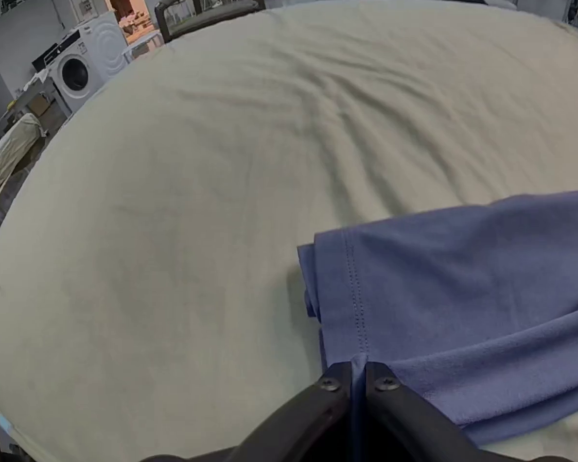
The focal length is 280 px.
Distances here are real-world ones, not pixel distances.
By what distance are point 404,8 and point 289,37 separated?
0.365m

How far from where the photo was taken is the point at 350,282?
0.466 ft

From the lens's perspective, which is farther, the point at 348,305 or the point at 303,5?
the point at 303,5

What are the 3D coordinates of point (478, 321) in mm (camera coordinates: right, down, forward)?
(100, 49, 118)

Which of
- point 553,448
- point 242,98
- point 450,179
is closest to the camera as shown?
point 553,448

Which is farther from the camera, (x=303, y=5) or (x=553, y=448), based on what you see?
(x=303, y=5)

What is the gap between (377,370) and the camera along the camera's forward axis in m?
0.090

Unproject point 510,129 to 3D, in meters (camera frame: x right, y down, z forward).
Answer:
(0.215, -0.109, 0.202)

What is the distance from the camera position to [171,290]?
194 mm

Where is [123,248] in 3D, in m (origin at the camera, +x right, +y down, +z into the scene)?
(-0.157, 0.014, 0.234)

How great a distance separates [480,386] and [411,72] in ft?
1.150

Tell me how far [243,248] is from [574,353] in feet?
0.747

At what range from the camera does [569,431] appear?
0.071 metres

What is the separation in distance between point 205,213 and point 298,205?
0.262 feet

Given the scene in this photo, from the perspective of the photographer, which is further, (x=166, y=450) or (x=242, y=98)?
(x=242, y=98)

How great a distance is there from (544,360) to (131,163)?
1.421 ft

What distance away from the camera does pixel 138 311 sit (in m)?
0.192

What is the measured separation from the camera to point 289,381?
0.139 metres

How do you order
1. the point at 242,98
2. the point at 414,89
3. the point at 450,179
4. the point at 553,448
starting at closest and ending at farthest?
the point at 553,448, the point at 450,179, the point at 414,89, the point at 242,98

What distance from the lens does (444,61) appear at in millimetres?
303

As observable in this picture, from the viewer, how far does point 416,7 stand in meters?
0.545

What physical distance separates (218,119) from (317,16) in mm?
487

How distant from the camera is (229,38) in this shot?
0.570m
